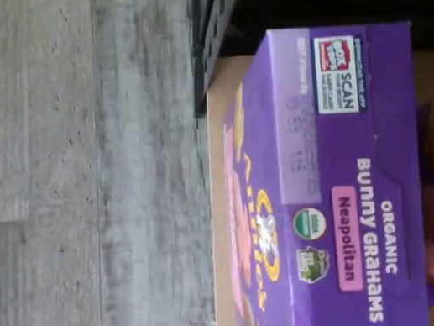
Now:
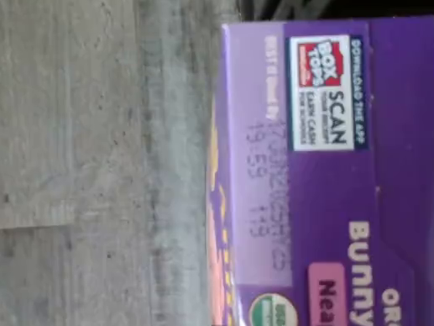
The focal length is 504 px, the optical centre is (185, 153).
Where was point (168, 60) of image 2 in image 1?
[122, 64]
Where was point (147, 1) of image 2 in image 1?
[103, 8]
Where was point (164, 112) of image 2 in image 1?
[117, 113]
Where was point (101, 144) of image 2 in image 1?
[57, 143]
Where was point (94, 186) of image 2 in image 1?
[49, 182]
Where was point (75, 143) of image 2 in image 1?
[32, 141]
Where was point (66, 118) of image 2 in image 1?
[23, 118]
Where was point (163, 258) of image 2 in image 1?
[114, 252]
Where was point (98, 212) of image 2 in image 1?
[52, 208]
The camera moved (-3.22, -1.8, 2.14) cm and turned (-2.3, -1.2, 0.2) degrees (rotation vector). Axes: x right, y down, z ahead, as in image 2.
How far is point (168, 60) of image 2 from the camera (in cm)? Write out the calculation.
In image 1: (122, 64)
Lens distortion: small
Corrected for the turn = (122, 64) rotated by (2.3, 1.2, -0.2) degrees = (132, 43)
Parallax in x = 132 − 168 = -36 px
Pixels from centre = 132 − 185 = -53 px
Depth = (focal length × move right − pixels from centre × move ahead) / parallax = (504 × (-3.22) − (-53) × 2.14) / (-36) = (-1622.88 − (-113.42)) / (-36) = -1509.46 / (-36) = 41.9 cm
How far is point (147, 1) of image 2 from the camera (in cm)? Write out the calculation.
In image 1: (103, 8)
Lens distortion: small
Corrected for the turn = (103, 8) rotated by (2.3, 1.2, -0.2) degrees = (112, -13)
Parallax in x = 112 − 147 = -35 px
Pixels from centre = 112 − 185 = -73 px
Depth = (focal length × move right − pixels from centre × move ahead) / parallax = (504 × (-3.22) − (-73) × 2.14) / (-35) = (-1622.88 − (-156.22)) / (-35) = -1466.66 / (-35) = 41.9 cm
